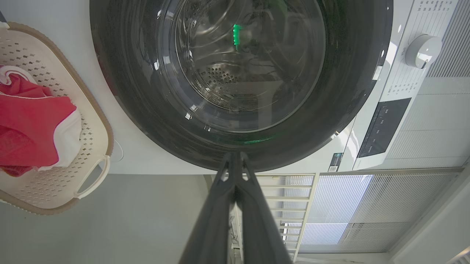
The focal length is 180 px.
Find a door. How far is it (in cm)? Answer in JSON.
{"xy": [139, 120], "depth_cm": 37.2}
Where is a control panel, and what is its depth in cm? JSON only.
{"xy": [381, 128], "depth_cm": 39.8}
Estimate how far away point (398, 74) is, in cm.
33.1
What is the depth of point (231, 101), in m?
0.409
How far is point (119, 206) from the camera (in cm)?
63.2
